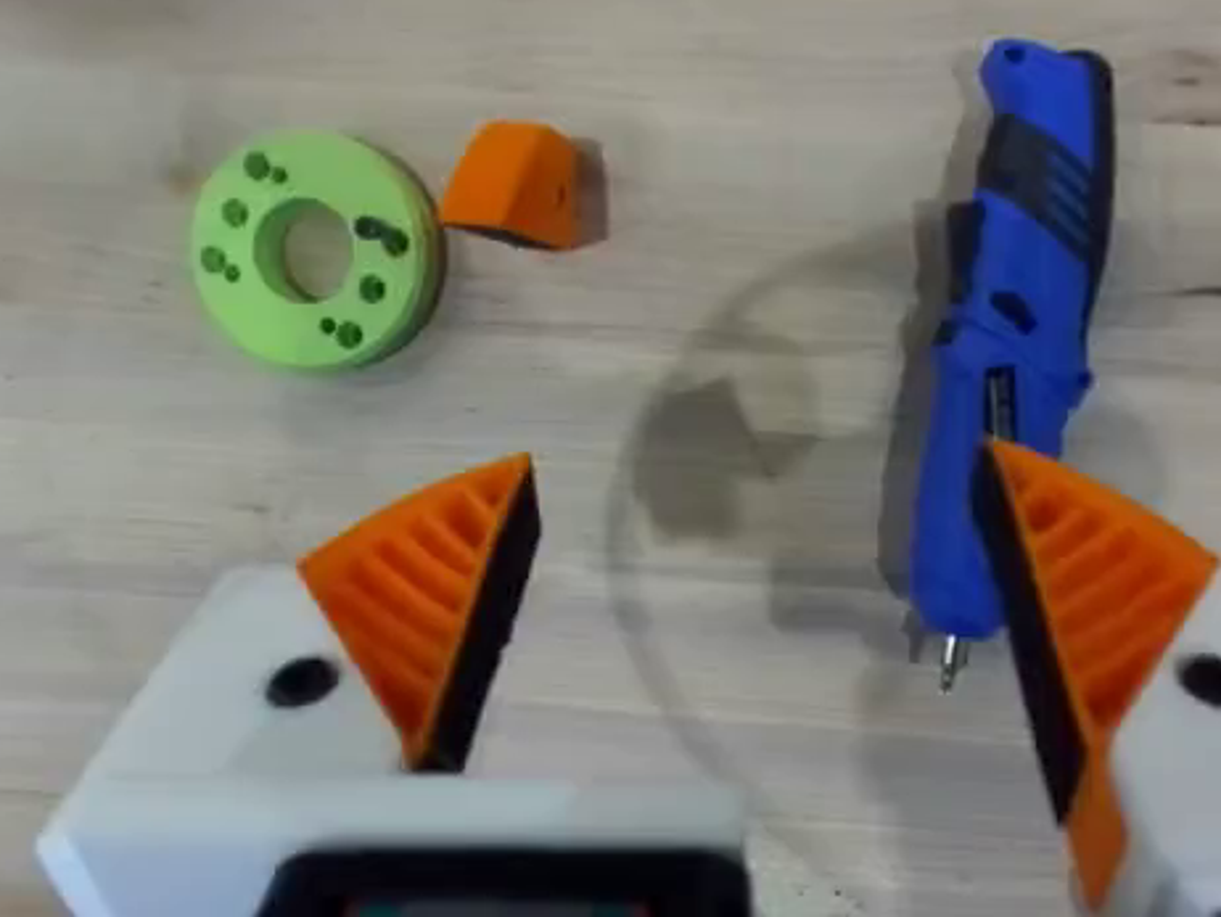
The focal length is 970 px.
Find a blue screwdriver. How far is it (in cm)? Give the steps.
Pixel: (1010, 281)
Endpoints: (956, 674), (1060, 51)
Size in the image = √((1060 − 956)² + (674 − 51)²) = 632 px
Physical size ≈ 21.6 cm
Depth = focal length × physical size / size in the image = 970 × 21.6 / 632 = 33.2 cm
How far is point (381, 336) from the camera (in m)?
0.352
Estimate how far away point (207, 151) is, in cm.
36.9
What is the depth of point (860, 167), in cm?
35.5
